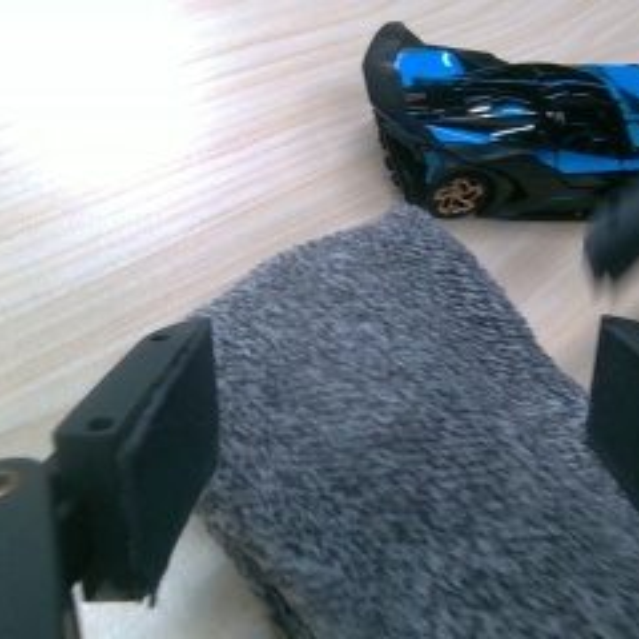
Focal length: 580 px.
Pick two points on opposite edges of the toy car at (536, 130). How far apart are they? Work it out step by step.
Real size ≈ 5.7 cm
Edges: (522, 217), (548, 65)
Size in the image = √((548 − 522)² + (217 − 65)²) = 154 px
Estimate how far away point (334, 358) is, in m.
0.154
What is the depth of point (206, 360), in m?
0.091
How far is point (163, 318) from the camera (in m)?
0.167
